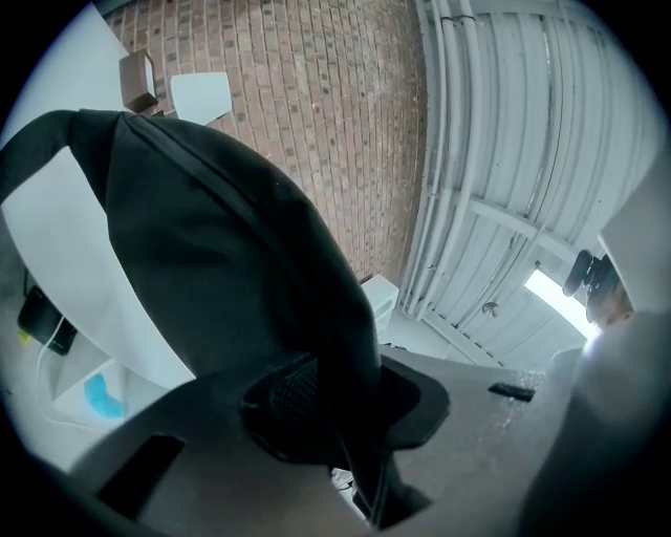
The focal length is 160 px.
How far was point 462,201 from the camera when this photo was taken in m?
1.060

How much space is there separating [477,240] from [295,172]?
1.870m

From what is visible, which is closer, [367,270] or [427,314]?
[367,270]

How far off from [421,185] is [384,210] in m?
0.575

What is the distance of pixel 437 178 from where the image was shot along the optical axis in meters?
1.141

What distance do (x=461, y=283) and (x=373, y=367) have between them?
2.326m

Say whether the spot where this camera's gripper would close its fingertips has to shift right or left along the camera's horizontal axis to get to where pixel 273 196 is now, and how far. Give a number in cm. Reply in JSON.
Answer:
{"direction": "left", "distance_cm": 4.5}

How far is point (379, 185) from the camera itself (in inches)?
40.91

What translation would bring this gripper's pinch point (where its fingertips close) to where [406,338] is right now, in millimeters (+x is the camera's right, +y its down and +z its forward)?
(1079, 1034, 2090)

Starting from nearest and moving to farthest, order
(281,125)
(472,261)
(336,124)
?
(281,125) → (336,124) → (472,261)

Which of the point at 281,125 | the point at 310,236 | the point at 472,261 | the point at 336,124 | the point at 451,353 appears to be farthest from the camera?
the point at 451,353

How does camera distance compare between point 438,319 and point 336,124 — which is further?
point 438,319

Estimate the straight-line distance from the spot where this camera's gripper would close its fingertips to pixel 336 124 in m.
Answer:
0.975

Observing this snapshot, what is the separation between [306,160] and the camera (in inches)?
27.59

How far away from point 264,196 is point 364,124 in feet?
3.444

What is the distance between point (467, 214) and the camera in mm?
1336

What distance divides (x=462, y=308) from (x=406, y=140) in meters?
2.186

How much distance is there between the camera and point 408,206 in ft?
4.450

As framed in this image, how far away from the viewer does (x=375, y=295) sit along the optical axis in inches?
53.17

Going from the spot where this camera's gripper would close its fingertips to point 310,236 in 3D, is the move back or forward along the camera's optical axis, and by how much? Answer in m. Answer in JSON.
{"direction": "back", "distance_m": 0.025}

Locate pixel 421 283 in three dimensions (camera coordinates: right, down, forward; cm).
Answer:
(107.6, 20.1, 182.4)

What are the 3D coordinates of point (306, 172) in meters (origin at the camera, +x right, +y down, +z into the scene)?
(-0.147, -0.489, 0.736)

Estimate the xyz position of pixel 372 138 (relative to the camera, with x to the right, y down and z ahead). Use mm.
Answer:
(232, -801, 814)

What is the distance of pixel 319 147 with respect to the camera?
0.693 metres

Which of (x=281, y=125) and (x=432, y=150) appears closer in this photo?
(x=281, y=125)

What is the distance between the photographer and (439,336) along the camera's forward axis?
2139 millimetres

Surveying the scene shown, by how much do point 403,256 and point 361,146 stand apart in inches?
51.42
